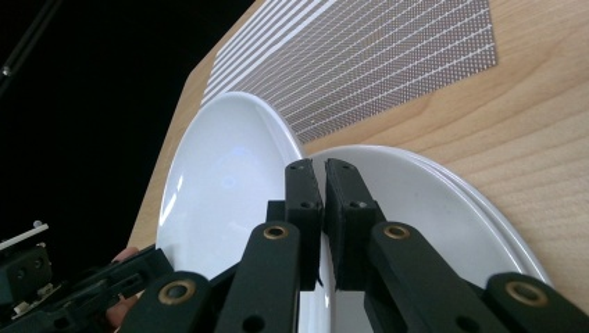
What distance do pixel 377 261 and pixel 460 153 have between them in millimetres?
100

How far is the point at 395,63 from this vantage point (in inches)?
7.72

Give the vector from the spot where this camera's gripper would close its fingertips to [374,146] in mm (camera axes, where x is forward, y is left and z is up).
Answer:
(65, -38, 18)

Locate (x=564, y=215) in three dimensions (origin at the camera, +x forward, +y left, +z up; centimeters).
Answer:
(10.5, -9.5, -1.7)

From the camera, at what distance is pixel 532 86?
12.7 cm

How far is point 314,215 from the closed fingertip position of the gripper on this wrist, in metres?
0.036

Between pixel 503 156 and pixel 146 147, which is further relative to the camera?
pixel 146 147

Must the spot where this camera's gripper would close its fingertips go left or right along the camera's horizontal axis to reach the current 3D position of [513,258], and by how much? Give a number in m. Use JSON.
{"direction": "right", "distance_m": 0.060}

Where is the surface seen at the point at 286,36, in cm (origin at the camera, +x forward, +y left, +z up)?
(35.1, 0.8, 15.1)

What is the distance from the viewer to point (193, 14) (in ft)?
4.529

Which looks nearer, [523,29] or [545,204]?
[545,204]

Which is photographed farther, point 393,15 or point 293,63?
point 293,63

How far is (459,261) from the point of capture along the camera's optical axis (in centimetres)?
10.1

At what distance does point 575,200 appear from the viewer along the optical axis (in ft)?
0.342

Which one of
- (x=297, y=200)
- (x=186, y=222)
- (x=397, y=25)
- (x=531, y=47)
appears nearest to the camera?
(x=297, y=200)

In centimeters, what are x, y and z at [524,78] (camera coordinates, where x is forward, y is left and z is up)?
(13.1, -10.1, 3.9)

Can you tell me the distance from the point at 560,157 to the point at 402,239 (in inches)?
3.50

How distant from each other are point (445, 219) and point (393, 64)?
11.9 cm

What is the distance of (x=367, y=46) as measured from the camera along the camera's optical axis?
0.226 metres

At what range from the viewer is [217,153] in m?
0.220

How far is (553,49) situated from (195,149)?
0.216 m

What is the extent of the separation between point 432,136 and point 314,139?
0.096m

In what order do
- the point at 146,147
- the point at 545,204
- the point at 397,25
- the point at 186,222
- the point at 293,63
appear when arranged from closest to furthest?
the point at 545,204 → the point at 397,25 → the point at 186,222 → the point at 293,63 → the point at 146,147

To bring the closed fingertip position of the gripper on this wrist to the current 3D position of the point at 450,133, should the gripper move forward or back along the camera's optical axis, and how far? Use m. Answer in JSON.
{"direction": "forward", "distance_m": 0.037}

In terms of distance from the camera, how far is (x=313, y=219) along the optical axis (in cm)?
7.7

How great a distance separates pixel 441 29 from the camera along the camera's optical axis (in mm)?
176

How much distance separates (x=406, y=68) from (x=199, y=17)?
1.456m
